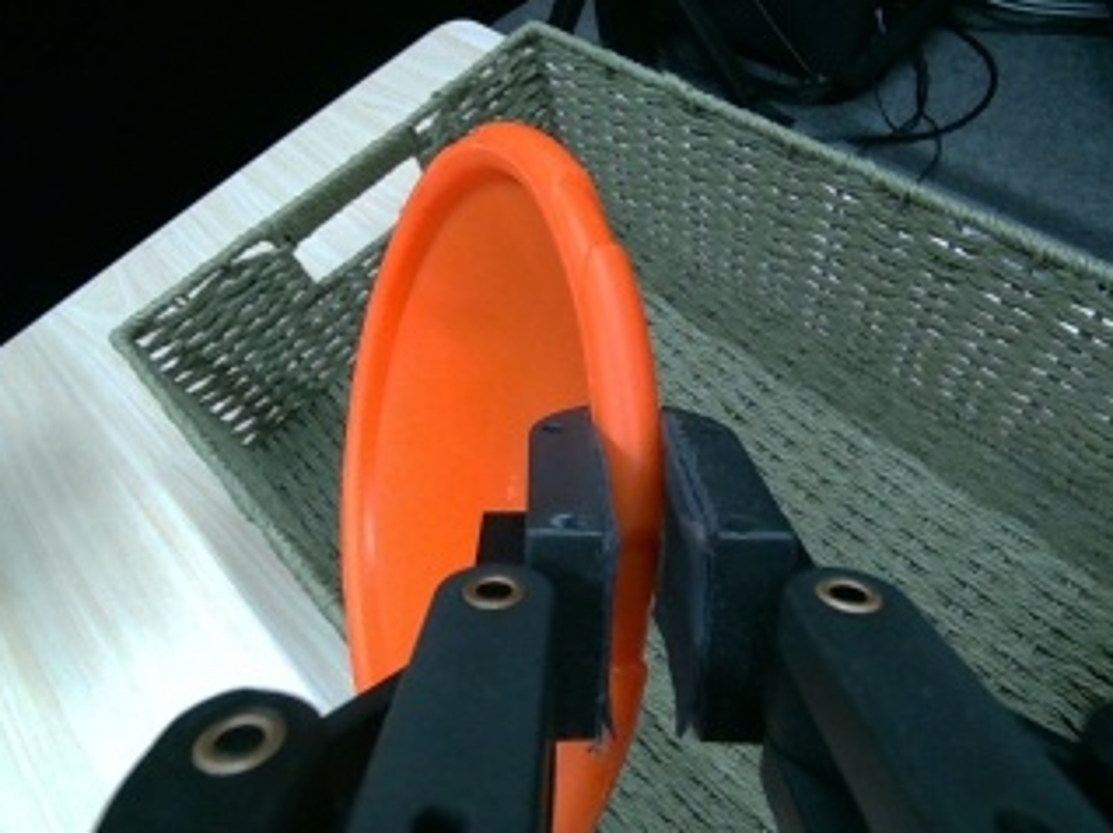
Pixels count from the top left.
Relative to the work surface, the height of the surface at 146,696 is 0 cm.
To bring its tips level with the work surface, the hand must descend 24 cm.
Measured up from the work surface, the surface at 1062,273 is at 11 cm.
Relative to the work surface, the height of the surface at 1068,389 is 6 cm.
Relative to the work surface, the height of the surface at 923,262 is 8 cm.
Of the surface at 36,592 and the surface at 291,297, the surface at 36,592 is lower.
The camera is 34 cm above the work surface.
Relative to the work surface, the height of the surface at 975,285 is 8 cm.
